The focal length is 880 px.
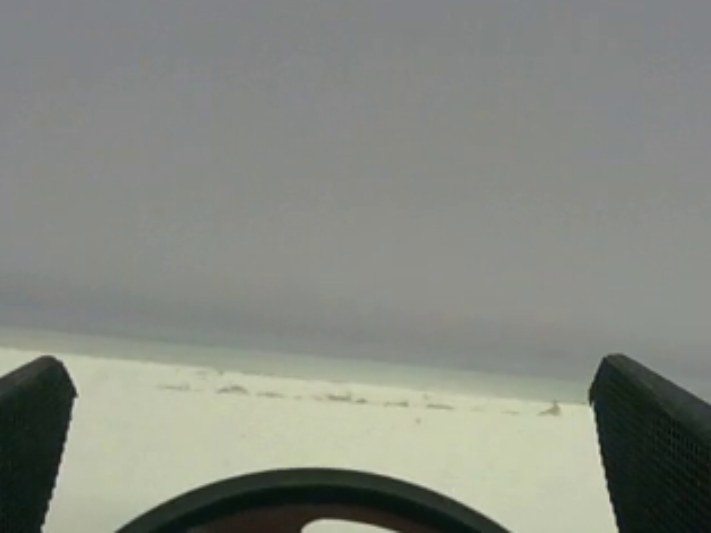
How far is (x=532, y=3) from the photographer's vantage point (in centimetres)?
45.0

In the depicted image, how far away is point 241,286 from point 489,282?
0.168 meters

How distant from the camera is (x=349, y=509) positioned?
29.7 cm

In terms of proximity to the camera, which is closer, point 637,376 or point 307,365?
point 637,376

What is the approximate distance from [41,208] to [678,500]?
505mm

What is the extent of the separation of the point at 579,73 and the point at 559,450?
0.884ft

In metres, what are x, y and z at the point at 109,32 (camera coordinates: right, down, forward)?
(-0.128, -0.121, 0.457)

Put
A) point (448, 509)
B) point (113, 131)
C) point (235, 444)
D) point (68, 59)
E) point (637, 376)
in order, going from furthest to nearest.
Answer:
point (235, 444), point (113, 131), point (68, 59), point (448, 509), point (637, 376)

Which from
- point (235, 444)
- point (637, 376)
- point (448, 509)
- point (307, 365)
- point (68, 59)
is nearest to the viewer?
point (637, 376)

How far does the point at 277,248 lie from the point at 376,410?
13.4 cm

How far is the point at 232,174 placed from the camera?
20.76 inches

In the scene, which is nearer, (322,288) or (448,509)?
(448,509)

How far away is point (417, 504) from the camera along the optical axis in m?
0.291

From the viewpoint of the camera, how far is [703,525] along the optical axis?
0.088m

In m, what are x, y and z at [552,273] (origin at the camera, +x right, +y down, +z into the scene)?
(0.133, 0.005, 0.593)

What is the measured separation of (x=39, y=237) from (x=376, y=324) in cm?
23.5

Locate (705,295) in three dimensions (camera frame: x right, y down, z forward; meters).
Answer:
(0.247, 0.021, 0.614)

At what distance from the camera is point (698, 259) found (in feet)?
1.926

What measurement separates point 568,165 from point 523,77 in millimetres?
71

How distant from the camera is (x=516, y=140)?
20.19 inches

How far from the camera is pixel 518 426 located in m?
0.619

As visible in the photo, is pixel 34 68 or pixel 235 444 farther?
pixel 235 444

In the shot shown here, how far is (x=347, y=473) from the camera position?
0.294 meters
